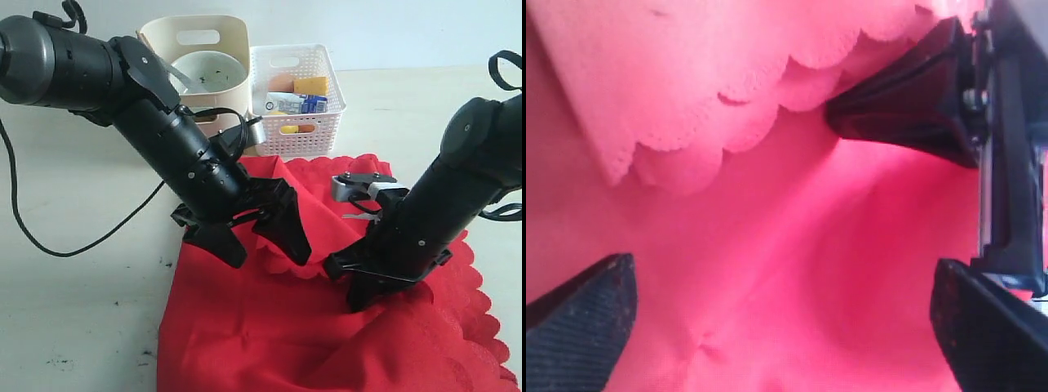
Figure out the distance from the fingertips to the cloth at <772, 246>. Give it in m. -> 0.092 metres
